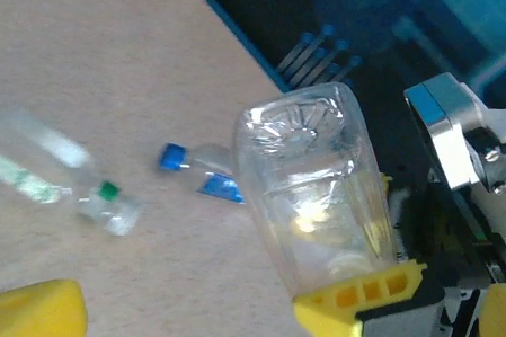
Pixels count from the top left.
1. Suppose the planner flips the frame vertically. Which side, right or left, holds the blue cap at <174, 153>?
left
2. Would it be wrong to say the blue cap at <174, 153> is in the left half of the picture?
no
3. Suppose the bottle at <203, 165> was the goal and the gripper had been traveling to the right as the camera sees it. Has it overshot or stopped short?
overshot
